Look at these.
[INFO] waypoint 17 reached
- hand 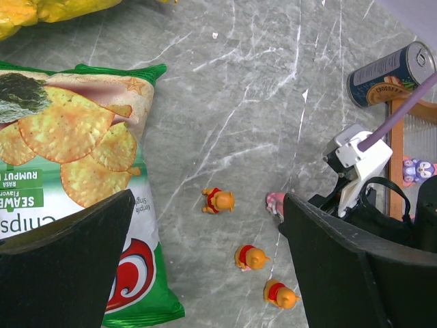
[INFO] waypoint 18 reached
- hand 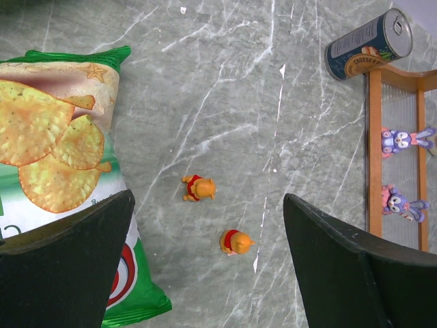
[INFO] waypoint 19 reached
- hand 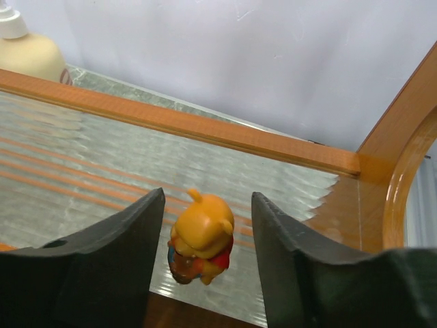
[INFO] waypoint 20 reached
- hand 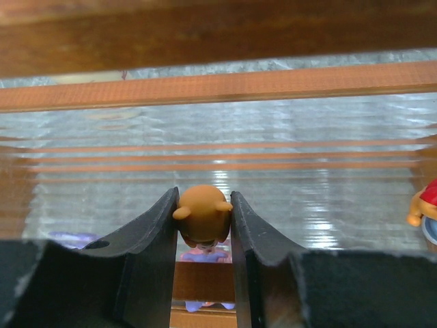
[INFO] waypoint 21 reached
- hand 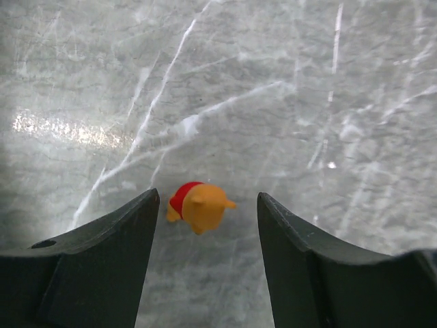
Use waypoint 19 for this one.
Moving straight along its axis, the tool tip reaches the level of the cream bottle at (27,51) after 8.3 inches.
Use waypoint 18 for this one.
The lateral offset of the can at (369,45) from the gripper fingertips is 9.2 inches to the right.
